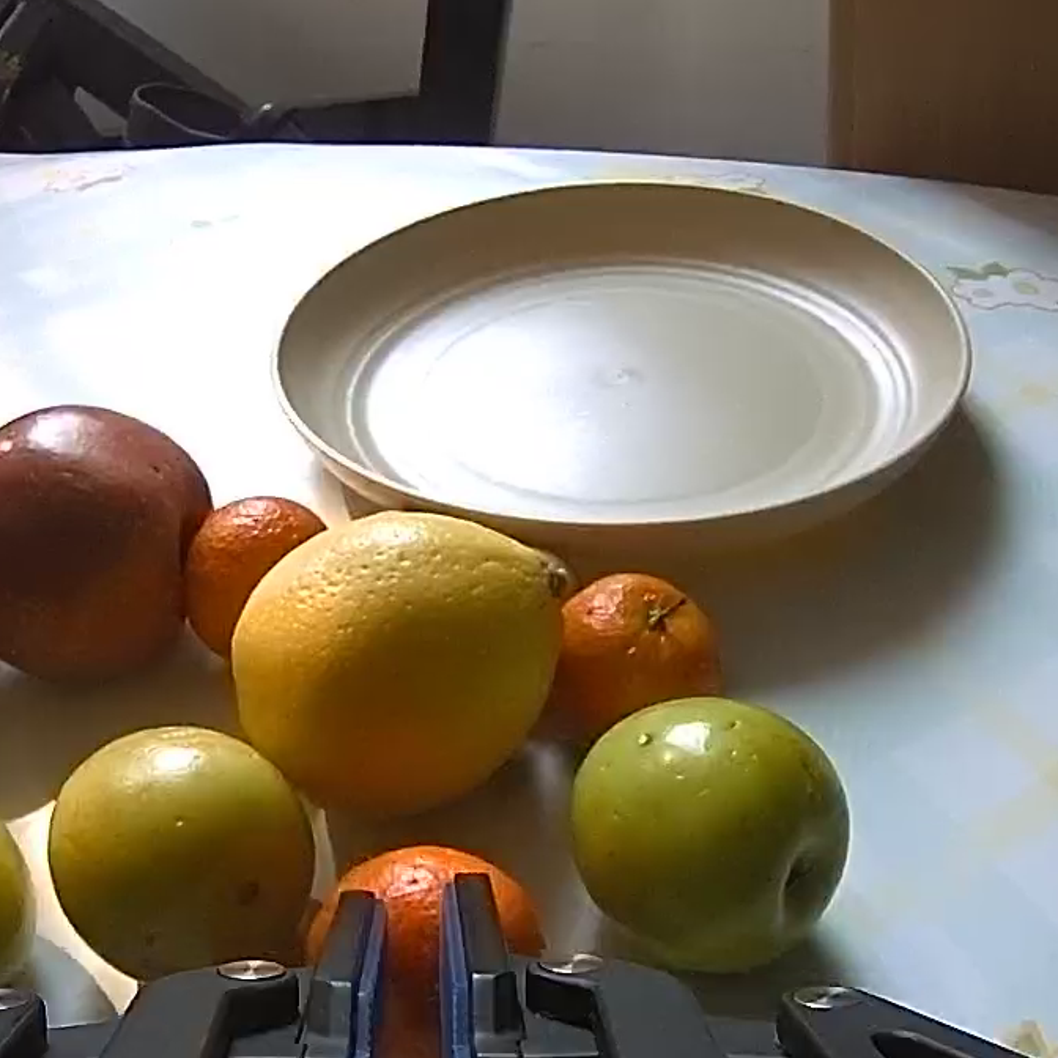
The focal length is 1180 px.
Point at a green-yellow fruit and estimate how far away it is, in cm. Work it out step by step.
Position in the image: (389, 657)
Opposite edges: (238, 626), (545, 697)
Size in pixels = sqrt((545 - 238)**2 + (697 - 626)**2) = 315 px
Actual size ~ 5.8 cm
Depth = focal length * actual size / size in pixels = 1180 * 5.8 / 315 = 21.7 cm
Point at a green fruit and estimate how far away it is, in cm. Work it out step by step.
Position in the image: (180, 849)
Opposite edges: (49, 865), (312, 835)
Size in pixels = sqrt((312 - 49)**2 + (865 - 835)**2) = 265 px
Actual size ~ 4.6 cm
Depth = focal length * actual size / size in pixels = 1180 * 4.6 / 265 = 20.5 cm
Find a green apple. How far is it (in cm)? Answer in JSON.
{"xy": [704, 814], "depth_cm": 17.5}
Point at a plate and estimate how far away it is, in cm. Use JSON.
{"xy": [608, 359], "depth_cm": 34.5}
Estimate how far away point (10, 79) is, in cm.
90.3
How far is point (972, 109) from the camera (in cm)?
44.2
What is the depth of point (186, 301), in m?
0.421
